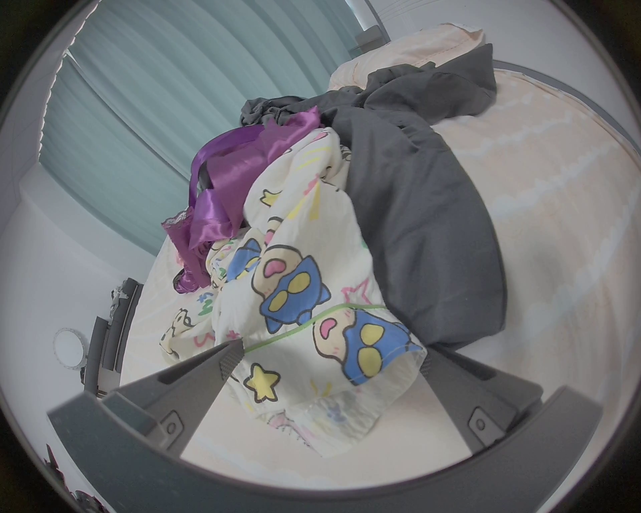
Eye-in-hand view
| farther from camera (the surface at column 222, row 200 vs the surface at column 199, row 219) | surface at column 199, row 219 |
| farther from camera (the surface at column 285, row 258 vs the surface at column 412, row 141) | surface at column 412, row 141 |
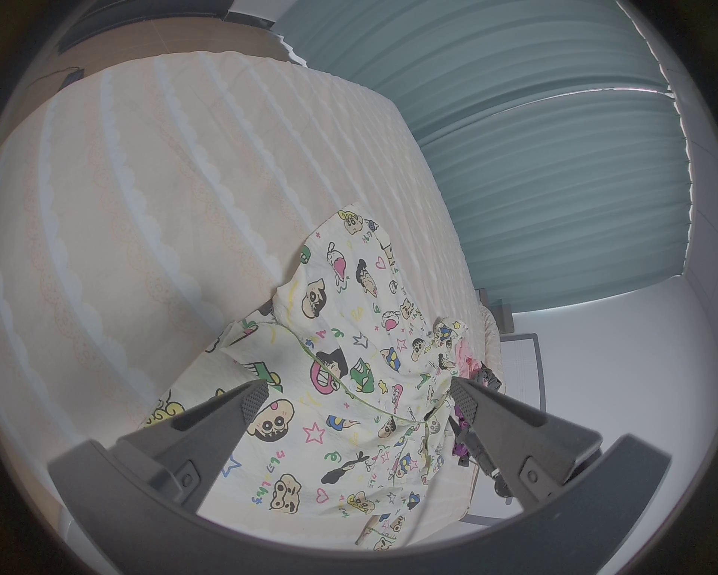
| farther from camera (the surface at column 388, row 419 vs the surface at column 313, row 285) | surface at column 388, row 419 |
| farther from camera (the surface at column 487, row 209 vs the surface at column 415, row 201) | surface at column 487, row 209 |
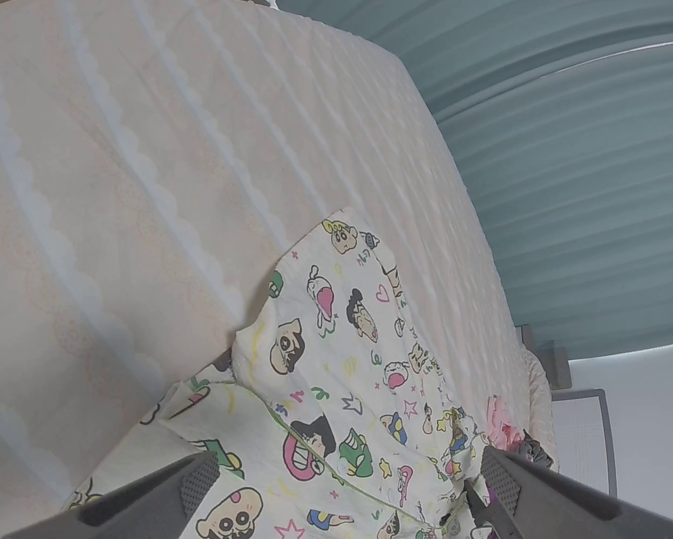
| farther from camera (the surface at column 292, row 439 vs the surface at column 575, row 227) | surface at column 575, row 227 |
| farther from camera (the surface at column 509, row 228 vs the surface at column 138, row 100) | surface at column 509, row 228 |
